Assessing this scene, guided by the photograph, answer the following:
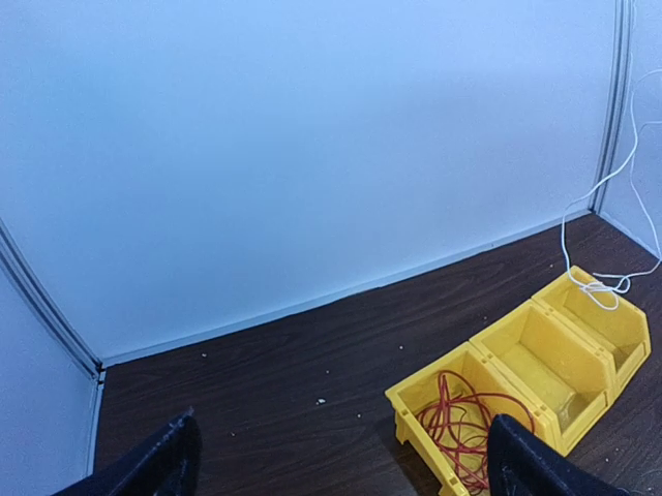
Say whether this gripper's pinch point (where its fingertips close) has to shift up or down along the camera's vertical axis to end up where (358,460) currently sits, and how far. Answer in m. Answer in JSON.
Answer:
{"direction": "down", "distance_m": 0.184}

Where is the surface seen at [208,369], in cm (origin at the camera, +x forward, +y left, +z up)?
(49.6, 20.5, -17.2)

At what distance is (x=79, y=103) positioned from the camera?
0.323 m

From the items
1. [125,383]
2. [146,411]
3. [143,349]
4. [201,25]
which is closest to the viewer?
[201,25]

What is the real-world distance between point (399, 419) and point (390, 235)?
0.323 metres

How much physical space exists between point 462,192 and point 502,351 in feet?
0.938

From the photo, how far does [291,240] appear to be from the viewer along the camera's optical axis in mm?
534

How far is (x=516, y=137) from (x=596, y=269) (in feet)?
0.972

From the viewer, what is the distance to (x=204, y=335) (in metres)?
0.559

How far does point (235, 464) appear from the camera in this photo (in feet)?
1.211

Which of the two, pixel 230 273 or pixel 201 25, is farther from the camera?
pixel 230 273

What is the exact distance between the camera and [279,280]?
1.864 feet

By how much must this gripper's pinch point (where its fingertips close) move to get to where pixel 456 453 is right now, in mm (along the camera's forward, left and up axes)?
(253, -134, -173)

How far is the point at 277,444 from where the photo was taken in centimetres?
38.9

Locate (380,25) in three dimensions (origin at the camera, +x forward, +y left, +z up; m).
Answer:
(0.390, -0.053, 0.310)

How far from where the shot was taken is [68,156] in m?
0.352

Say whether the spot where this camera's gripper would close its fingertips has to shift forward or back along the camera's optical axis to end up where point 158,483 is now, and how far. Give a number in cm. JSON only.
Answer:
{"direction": "back", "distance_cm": 2.6}

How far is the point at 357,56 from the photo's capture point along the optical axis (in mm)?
408

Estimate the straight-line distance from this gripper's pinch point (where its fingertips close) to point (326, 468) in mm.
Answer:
329

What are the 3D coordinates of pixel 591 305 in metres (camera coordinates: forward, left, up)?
(0.436, -0.385, -0.072)

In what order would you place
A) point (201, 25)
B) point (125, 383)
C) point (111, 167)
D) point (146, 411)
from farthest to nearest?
point (125, 383) → point (146, 411) → point (111, 167) → point (201, 25)

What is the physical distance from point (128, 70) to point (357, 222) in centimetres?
40.1

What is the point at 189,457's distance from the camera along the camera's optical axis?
8.5 cm

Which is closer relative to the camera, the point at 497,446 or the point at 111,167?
the point at 497,446

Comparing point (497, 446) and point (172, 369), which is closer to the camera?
point (497, 446)

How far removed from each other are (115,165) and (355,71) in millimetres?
344

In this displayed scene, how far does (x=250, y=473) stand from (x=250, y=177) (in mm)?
387
